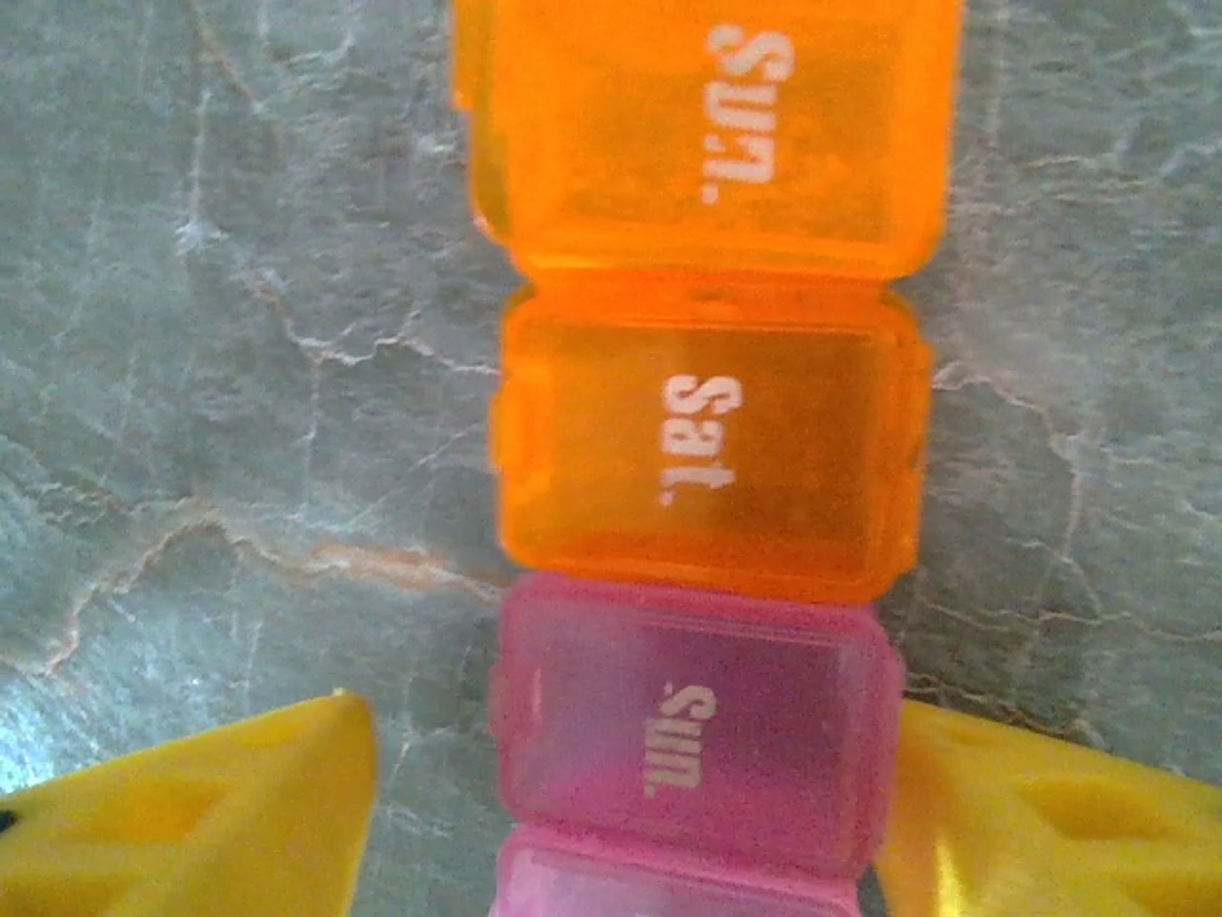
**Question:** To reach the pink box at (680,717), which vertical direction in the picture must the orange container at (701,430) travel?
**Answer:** Down

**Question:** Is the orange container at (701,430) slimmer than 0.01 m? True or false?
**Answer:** False

